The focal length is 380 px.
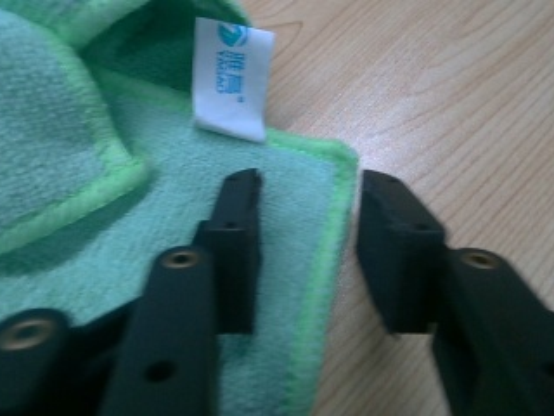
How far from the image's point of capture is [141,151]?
0.106 meters

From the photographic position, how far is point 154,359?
5.2 centimetres

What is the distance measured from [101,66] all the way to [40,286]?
2.95 inches

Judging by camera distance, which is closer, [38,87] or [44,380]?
[44,380]

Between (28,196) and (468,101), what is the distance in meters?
0.138

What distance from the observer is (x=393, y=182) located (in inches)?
3.59

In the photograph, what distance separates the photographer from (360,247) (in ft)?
0.315

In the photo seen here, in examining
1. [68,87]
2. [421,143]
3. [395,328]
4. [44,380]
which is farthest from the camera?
[421,143]

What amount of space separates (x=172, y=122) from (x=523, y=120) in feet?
0.379

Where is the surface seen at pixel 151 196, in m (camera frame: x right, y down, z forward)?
(-0.033, -0.003, 0.099)

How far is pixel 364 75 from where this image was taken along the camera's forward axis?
0.134m

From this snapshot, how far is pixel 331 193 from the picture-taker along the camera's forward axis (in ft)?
0.343

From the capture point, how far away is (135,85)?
0.122 metres

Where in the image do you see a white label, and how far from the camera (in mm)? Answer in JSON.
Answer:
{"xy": [232, 80], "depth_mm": 113}

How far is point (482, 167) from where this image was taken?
0.119 metres

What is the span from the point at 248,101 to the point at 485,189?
7.9 centimetres

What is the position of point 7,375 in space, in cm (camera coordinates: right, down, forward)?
(-3.6, 2.2, 5.1)
